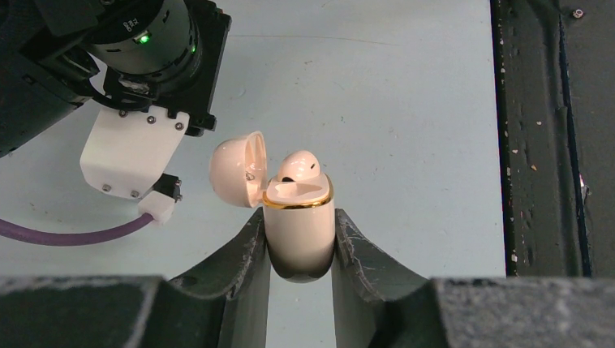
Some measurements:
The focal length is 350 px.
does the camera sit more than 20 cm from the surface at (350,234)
no
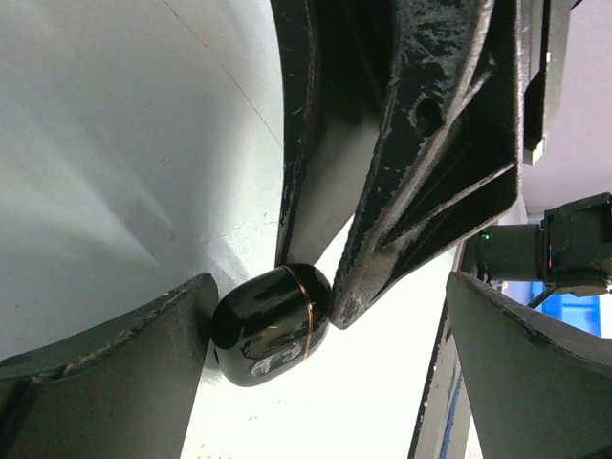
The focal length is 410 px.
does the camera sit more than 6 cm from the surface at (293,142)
yes
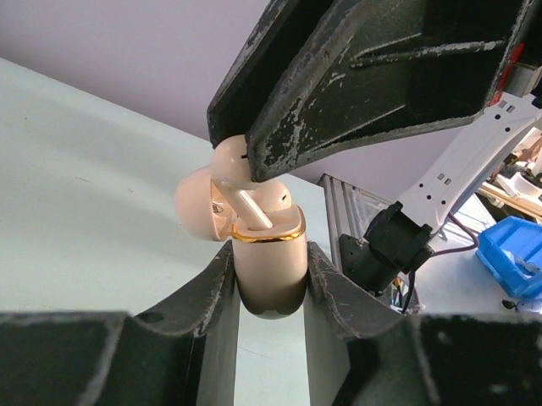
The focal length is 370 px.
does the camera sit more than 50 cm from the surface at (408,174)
yes
